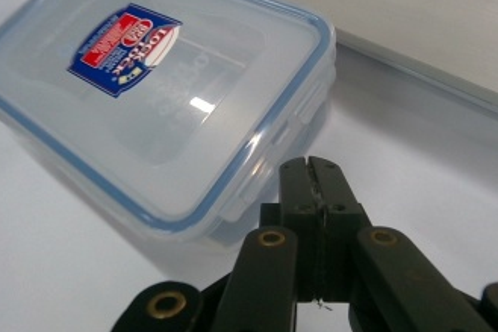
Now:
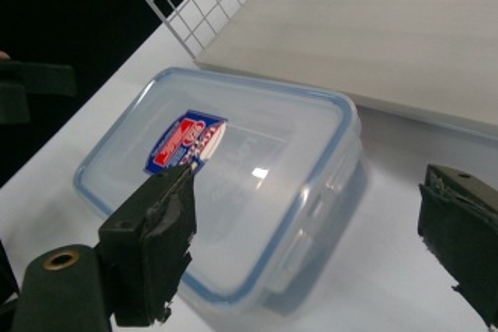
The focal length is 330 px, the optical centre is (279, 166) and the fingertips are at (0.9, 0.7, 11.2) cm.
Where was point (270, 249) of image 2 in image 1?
[226, 175]
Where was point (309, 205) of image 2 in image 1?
[274, 131]
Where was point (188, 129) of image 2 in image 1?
[130, 27]
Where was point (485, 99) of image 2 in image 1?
[452, 50]
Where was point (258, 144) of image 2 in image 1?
[218, 57]
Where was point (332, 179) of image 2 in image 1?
[301, 107]
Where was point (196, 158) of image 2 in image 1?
[139, 63]
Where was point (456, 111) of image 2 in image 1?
[422, 57]
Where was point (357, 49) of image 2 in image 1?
out of view
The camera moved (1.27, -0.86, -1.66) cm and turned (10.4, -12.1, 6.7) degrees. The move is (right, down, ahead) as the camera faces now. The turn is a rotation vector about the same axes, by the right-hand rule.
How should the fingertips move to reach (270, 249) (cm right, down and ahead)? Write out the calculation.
In image 1: (226, 175)
Lens distortion: small
Corrected for the turn = (226, 175) rotated by (-10.4, 12.1, -6.7) degrees = (301, 238)
Shift in x = 301 - 270 = 31 px
Pixels from centre = 301 - 279 = 22 px
Depth = (focal length * move right - pixels from centre * move ahead) / shift = (330 * 1.27 - 22 * (-1.66)) / 31 = (419.1 - (-36.52)) / 31 = 455.62 / 31 = 14.7 cm
Right of the camera = (x - centre x) * depth / focal length = (270 - 279) * 14.7 / 330 = -0.4 cm
Down from the camera = (y - centre y) * depth / focal length = (249 - 166) * 14.7 / 330 = 3.7 cm
Offset = (right, down, depth) - fingertips = (-0.4, 3.7, 14.7) - (0.9, 0.7, 11.2) = (-1.3, 3.0, 3.5) cm
If I closed now, would that point be between the fingertips? no
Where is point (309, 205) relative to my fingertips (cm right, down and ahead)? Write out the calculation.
In image 1: (274, 131)
Lens distortion: small
Corrected for the turn = (274, 131) rotated by (-10.4, 12.1, -6.7) degrees = (344, 188)
Shift in x = 344 - 309 = 35 px
Pixels from centre = 344 - 279 = 65 px
Depth = (focal length * move right - pixels from centre * move ahead) / shift = (330 * 1.27 - 65 * (-1.66)) / 35 = (419.1 - (-107.9)) / 35 = 527 / 35 = 15.1 cm
Right of the camera = (x - centre x) * depth / focal length = (309 - 279) * 15.1 / 330 = 1.4 cm
Down from the camera = (y - centre y) * depth / focal length = (205 - 166) * 15.1 / 330 = 1.8 cm
Offset = (right, down, depth) - fingertips = (1.4, 1.8, 15.1) - (0.9, 0.7, 11.2) = (0.5, 1.1, 3.9) cm
If I closed now, would that point be between the fingertips? no
